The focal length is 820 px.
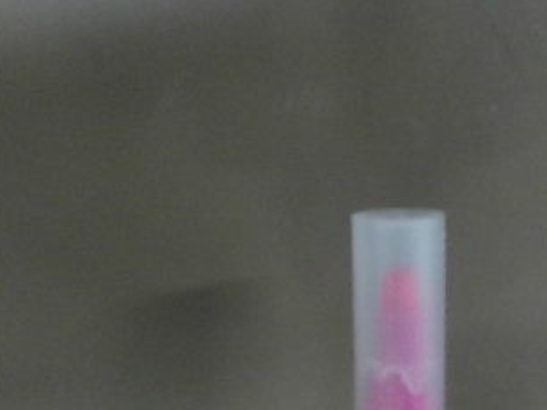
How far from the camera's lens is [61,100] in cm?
18.1

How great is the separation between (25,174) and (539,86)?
0.11m

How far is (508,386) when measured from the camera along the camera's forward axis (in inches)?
7.17

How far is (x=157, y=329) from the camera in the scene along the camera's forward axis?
0.612ft

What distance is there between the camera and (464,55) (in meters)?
0.17

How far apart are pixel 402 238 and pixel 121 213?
0.07 meters

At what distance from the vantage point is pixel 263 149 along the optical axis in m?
0.18

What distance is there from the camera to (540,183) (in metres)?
0.18

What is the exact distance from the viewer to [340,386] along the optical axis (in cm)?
18.5

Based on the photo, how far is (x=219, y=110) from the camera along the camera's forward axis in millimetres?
179

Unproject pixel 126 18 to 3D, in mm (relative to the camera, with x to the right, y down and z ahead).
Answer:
(-31, -39, 178)

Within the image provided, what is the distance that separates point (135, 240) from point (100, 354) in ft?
0.09

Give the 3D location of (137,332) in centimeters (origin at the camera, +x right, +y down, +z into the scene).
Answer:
(-3.0, 2.9, 18.7)

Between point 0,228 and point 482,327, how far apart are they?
10.9 centimetres

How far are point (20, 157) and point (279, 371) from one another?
0.242ft

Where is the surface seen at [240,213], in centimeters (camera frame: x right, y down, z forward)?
(-0.7, 0.2, 18.2)

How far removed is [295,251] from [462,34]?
0.193 ft

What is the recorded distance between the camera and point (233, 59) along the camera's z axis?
0.18 metres
